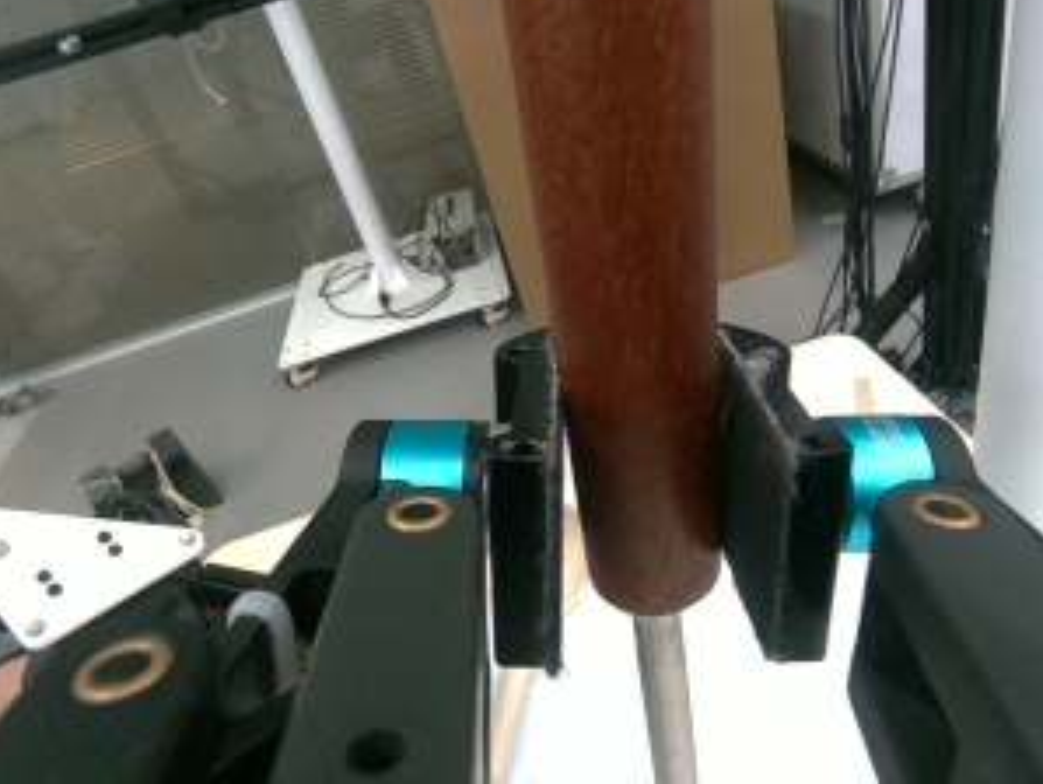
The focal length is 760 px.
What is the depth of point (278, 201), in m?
2.495
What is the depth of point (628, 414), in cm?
8.8
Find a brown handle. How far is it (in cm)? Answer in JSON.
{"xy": [603, 5], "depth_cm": 6.8}
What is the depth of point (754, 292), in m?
1.952
